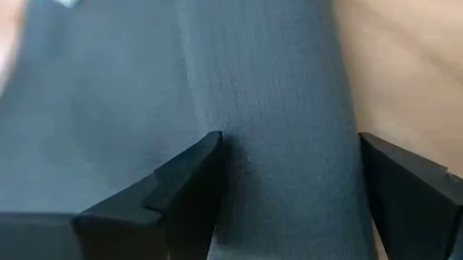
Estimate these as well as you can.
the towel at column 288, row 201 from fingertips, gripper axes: 0.002 m left, then 0.015 m down, then 0.008 m back.
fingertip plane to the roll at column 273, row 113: 0.010 m.
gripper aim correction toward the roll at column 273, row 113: 0.007 m left, then 0.009 m up.
